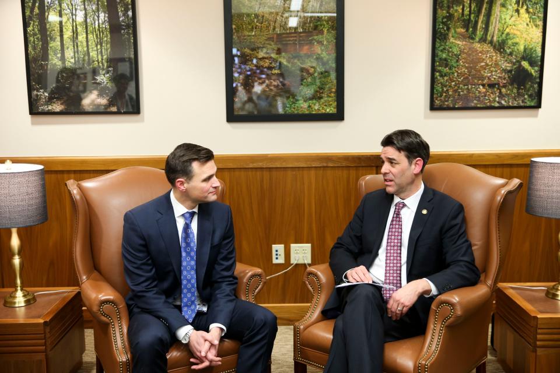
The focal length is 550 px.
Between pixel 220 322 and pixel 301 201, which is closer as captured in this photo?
pixel 220 322

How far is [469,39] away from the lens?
3.46 meters

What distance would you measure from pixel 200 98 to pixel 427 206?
1.64 m

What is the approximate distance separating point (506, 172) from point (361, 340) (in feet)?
6.07

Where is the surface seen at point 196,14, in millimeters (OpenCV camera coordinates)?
(-527, -1082, 3441)

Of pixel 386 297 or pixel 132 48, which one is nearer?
pixel 386 297

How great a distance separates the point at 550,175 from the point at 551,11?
1347mm

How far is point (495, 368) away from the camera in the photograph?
304 cm

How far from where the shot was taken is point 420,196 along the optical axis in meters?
2.71

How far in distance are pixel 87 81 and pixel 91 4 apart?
0.47m

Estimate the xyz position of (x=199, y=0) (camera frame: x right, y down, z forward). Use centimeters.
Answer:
(-51, -117, 343)

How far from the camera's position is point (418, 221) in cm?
263

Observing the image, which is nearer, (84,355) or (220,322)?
(220,322)

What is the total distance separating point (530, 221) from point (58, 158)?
3104 mm

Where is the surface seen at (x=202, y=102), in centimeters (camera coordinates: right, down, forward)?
(-50, -54, 353)

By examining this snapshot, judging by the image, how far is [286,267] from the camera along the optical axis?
3.64m

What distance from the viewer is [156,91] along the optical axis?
3.52 meters

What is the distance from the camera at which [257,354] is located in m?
2.40

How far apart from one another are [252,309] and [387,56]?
1896 mm

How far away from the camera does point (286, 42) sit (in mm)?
3451

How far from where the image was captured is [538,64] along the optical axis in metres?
3.51
